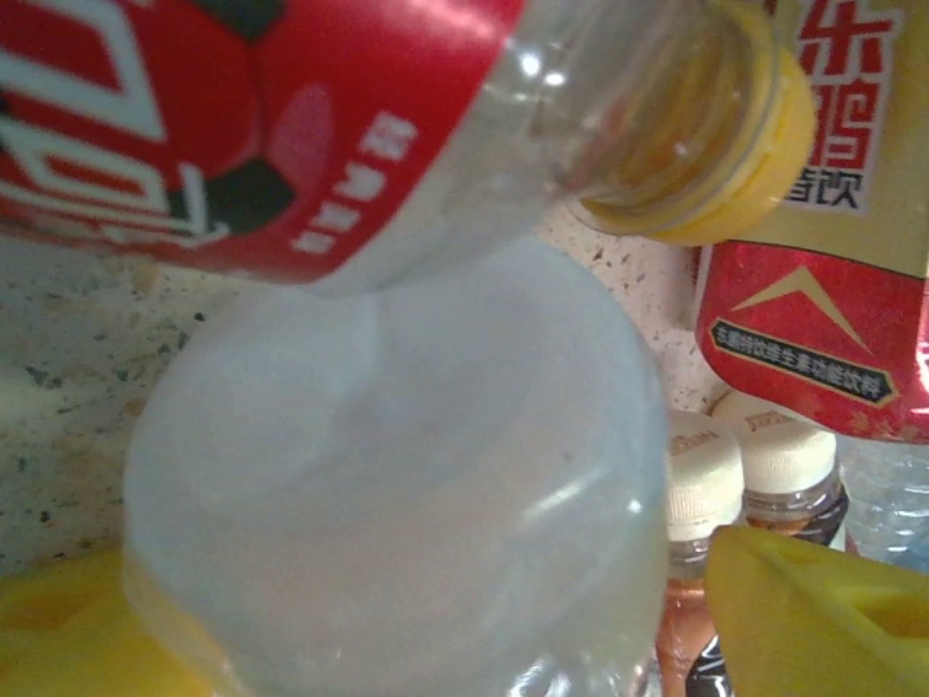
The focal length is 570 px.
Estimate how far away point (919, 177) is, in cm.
8.9
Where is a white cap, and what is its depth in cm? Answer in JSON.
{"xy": [704, 461], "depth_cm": 12.8}
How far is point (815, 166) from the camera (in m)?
0.10
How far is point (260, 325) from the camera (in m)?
0.08
